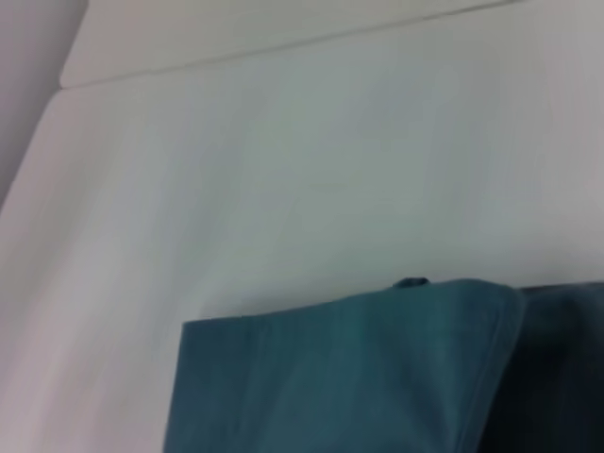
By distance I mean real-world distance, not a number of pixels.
straight-line distance pixel 40,202 to pixel 308,307: 44 centimetres
pixel 321,166 z distance from camera: 39 centimetres
pixel 308,307 observed depth: 34 centimetres
closer: pixel 222,98 or pixel 567,117: pixel 567,117
farther from camera (pixel 40,202 vs pixel 536,402): pixel 40,202
depth at pixel 152,263: 47 centimetres
